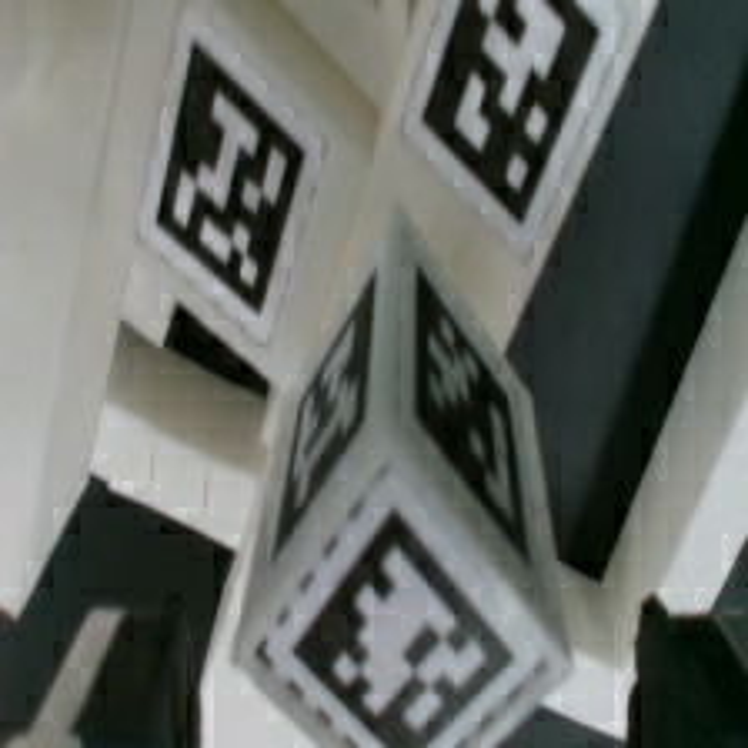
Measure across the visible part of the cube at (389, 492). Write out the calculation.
True size: about 4.0 cm
Edge pixels: (271, 467), (546, 525)
Size in pixels = sqrt((546 - 271)^2 + (525 - 467)^2) = 281 px
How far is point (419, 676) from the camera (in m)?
0.065
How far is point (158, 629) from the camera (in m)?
0.075
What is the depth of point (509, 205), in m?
0.088
